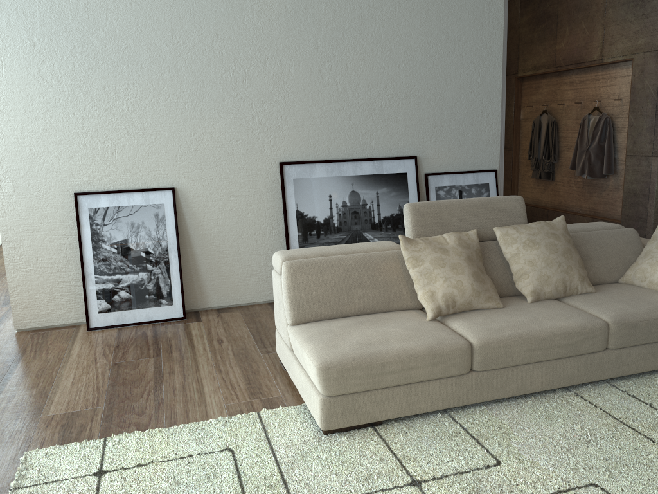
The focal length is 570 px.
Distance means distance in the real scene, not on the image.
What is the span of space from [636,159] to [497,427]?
4.37 metres

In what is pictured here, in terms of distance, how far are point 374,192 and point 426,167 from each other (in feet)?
1.75

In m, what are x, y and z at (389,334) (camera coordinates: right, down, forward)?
(0.30, 0.43, 2.77)

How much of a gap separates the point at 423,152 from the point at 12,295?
3371 mm

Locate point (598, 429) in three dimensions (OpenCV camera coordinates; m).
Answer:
(1.21, 0.82, 2.56)

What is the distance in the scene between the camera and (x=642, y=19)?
5620 millimetres

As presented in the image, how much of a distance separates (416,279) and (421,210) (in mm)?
468

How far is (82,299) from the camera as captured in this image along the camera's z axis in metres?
4.25

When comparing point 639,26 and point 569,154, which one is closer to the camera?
point 639,26

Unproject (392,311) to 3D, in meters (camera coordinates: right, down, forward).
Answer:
(0.35, 0.36, 3.14)

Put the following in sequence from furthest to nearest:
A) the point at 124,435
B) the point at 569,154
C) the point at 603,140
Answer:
1. the point at 569,154
2. the point at 603,140
3. the point at 124,435

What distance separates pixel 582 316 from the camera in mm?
2969

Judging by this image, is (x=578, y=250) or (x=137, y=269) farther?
(x=137, y=269)

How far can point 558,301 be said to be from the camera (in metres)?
3.23

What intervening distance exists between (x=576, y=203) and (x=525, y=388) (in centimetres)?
466

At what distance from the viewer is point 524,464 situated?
2.32m

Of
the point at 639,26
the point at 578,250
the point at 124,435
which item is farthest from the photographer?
the point at 639,26

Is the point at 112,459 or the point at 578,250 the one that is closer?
the point at 112,459

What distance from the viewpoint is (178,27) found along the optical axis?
4.10 meters

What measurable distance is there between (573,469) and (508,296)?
1225 mm

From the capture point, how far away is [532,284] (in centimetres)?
321

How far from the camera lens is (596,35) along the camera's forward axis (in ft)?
20.4

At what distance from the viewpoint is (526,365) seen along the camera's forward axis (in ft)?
9.28
